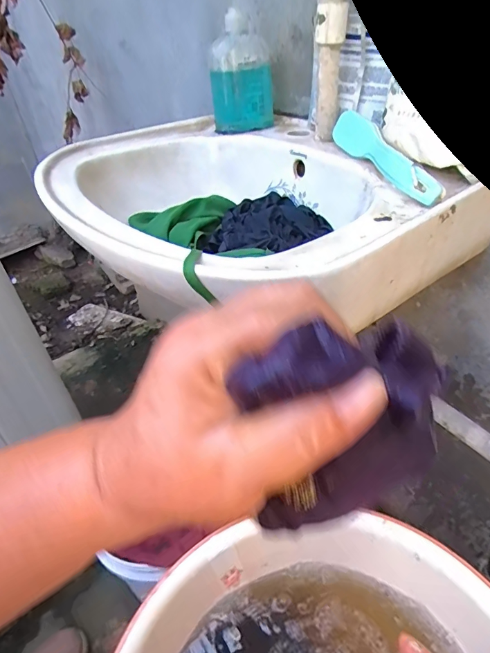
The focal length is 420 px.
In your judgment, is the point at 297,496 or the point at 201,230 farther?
the point at 201,230

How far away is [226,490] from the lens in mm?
137

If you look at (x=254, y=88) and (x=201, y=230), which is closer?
(x=201, y=230)

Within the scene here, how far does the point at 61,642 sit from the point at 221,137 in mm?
892

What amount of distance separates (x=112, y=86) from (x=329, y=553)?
1.091 metres

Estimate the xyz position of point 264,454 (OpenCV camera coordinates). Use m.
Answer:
(0.006, 0.041, 0.133)

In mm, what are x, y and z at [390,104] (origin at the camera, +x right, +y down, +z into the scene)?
(156, -238, 449)

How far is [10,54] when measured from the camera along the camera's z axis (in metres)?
0.997

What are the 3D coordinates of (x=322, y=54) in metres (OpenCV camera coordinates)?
(0.087, -0.307, 0.474)

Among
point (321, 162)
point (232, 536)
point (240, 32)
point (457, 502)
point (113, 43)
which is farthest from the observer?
point (113, 43)

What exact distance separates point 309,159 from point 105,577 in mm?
874

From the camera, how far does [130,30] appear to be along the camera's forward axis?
860 millimetres

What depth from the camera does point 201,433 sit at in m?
0.139

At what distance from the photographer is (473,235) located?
411 millimetres

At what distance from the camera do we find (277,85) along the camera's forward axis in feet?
2.045

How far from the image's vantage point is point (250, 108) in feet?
1.919

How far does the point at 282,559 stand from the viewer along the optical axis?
47.8 centimetres

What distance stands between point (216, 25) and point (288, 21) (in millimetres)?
174

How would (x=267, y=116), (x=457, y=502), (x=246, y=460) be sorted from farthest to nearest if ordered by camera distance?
1. (x=457, y=502)
2. (x=267, y=116)
3. (x=246, y=460)

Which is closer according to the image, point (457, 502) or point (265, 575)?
point (265, 575)

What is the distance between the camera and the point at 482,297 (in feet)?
1.672

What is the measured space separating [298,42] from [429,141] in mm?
271

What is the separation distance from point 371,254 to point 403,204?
4.48 inches
